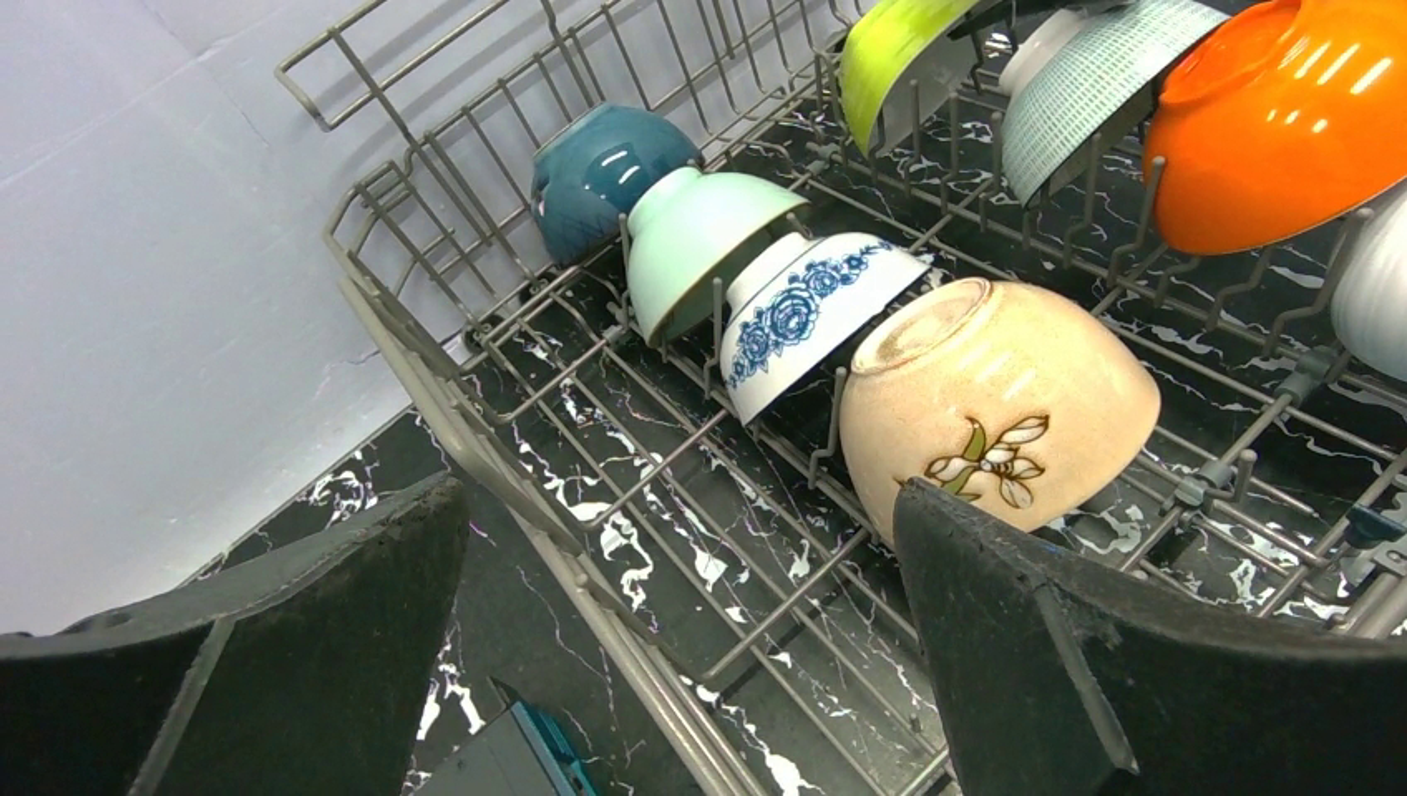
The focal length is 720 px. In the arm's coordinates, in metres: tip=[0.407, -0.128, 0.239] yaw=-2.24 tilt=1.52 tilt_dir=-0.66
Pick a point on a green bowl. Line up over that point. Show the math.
Green bowl: at (705, 216)
Where the gripper would land: (822, 726)
Offset right in the picture ≈ -0.020 m
Offset up in the picture ≈ 0.222 m
Picture right, in the arm's axes = (cos(yaw), sin(yaw)) = (cos(-2.24), sin(-2.24)) = (-0.620, -0.784)
Picture up, in the arm's axes = (-sin(yaw), cos(yaw)) = (0.784, -0.620)
Move = offset right × picture right + offset up × picture up = -0.020 × (-0.620, -0.784) + 0.222 × (0.784, -0.620) = (0.186, -0.122) m
Goal = tip + move = (0.407, -0.128) + (0.186, -0.122) = (0.593, -0.250) m
Distance to move = √(0.186² + (-0.122)²) = 0.222 m
Already lined up (within 0.02 m)? 0.222 ≥ 0.02, so no
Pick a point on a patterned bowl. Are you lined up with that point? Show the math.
Patterned bowl: at (1087, 95)
Where the gripper would land: (822, 726)
Offset right in the picture ≈ 0.158 m
Offset up in the picture ≈ 0.217 m
Picture right, in the arm's axes = (cos(yaw), sin(yaw)) = (cos(-2.24), sin(-2.24)) = (-0.620, -0.784)
Picture up, in the arm's axes = (-sin(yaw), cos(yaw)) = (0.784, -0.620)
Move = offset right × picture right + offset up × picture up = 0.158 × (-0.620, -0.784) + 0.217 × (0.784, -0.620) = (0.072, -0.258) m
Goal = tip + move = (0.407, -0.128) + (0.072, -0.258) = (0.479, -0.386) m
Distance to move = √(0.072² + (-0.258)²) = 0.268 m
Lined up (within 0.02 m)? 0.268 ≥ 0.02, so no
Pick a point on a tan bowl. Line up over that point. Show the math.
Tan bowl: at (1004, 402)
Where the gripper would land: (822, 726)
Offset right in the picture ≈ 0.084 m
Offset up in the picture ≈ 0.064 m
Picture right, in the arm's axes = (cos(yaw), sin(yaw)) = (cos(-2.24), sin(-2.24)) = (-0.620, -0.784)
Picture up, in the arm's axes = (-sin(yaw), cos(yaw)) = (0.784, -0.620)
Move = offset right × picture right + offset up × picture up = 0.084 × (-0.620, -0.784) + 0.064 × (0.784, -0.620) = (-0.002, -0.106) m
Goal = tip + move = (0.407, -0.128) + (-0.002, -0.106) = (0.405, -0.234) m
Distance to move = √((-0.002)² + (-0.106)²) = 0.106 m
Already lined up (within 0.02 m)? 0.106 ≥ 0.02, so no
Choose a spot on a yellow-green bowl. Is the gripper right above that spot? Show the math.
Yellow-green bowl: at (896, 33)
Where the gripper would land: (822, 726)
Offset right in the picture ≈ 0.094 m
Offset up in the picture ≈ 0.323 m
Picture right, in the arm's axes = (cos(yaw), sin(yaw)) = (cos(-2.24), sin(-2.24)) = (-0.620, -0.784)
Picture up, in the arm's axes = (-sin(yaw), cos(yaw)) = (0.784, -0.620)
Move = offset right × picture right + offset up × picture up = 0.094 × (-0.620, -0.784) + 0.323 × (0.784, -0.620) = (0.195, -0.274) m
Goal = tip + move = (0.407, -0.128) + (0.195, -0.274) = (0.602, -0.402) m
Distance to move = √(0.195² + (-0.274)²) = 0.336 m
Lined up (within 0.02 m)? 0.336 ≥ 0.02, so no
